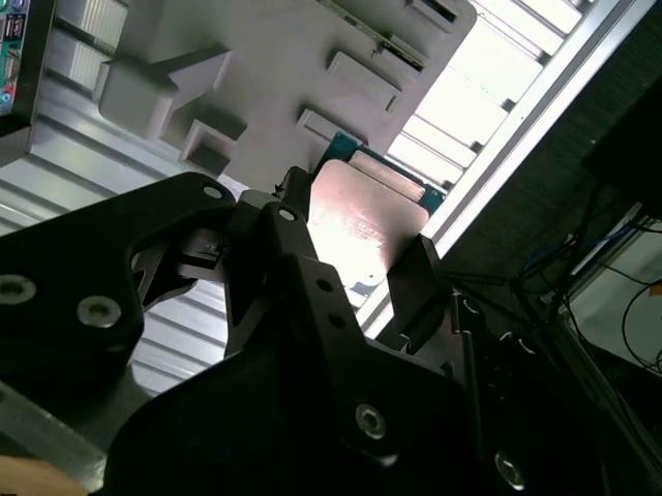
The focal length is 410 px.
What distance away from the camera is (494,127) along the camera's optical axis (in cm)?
33.2

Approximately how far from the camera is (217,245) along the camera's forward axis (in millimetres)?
104

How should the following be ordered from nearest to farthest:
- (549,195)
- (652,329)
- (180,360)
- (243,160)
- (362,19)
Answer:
(362,19) → (243,160) → (180,360) → (549,195) → (652,329)

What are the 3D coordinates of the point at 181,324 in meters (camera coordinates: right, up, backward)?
(-0.162, -0.088, -0.446)

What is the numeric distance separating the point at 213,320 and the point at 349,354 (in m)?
0.40

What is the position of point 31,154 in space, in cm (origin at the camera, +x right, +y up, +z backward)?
(-25.9, 7.8, -35.2)

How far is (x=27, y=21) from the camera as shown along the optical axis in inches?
11.19

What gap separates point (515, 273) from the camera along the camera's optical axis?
137.4 centimetres

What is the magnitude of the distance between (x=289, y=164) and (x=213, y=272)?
251 millimetres

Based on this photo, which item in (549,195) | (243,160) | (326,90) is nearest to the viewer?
(326,90)

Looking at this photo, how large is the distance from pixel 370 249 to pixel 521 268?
1.37 metres

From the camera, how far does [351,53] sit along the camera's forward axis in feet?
0.99

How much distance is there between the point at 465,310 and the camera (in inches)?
4.56

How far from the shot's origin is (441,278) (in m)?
0.13

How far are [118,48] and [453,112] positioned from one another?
262mm

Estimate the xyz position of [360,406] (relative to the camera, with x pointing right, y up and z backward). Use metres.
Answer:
(0.005, -0.025, -0.063)

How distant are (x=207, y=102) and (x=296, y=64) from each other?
0.08 metres

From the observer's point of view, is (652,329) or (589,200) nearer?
(589,200)

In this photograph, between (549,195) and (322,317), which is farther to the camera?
(549,195)

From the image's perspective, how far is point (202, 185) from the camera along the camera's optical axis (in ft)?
0.35

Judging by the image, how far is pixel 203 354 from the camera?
1.537ft

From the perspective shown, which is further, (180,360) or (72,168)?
(180,360)

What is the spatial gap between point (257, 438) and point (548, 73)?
346 mm
